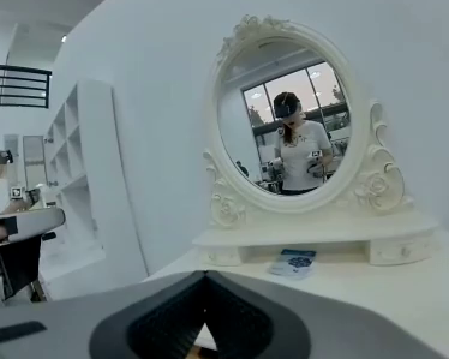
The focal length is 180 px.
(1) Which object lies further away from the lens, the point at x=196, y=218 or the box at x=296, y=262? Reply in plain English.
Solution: The point at x=196, y=218 lies farther out.
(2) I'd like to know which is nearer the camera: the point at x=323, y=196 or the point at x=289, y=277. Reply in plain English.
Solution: The nearer one is the point at x=289, y=277.
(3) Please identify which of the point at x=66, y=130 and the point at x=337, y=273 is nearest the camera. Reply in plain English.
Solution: the point at x=337, y=273
